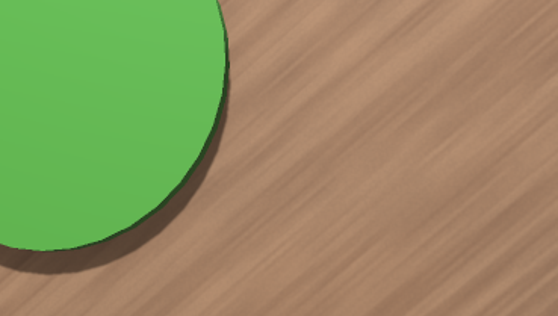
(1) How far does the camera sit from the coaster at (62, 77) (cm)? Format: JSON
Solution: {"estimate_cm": 24}
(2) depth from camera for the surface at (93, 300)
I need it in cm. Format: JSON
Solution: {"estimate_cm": 23}
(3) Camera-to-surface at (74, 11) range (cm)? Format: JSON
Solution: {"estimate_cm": 24}
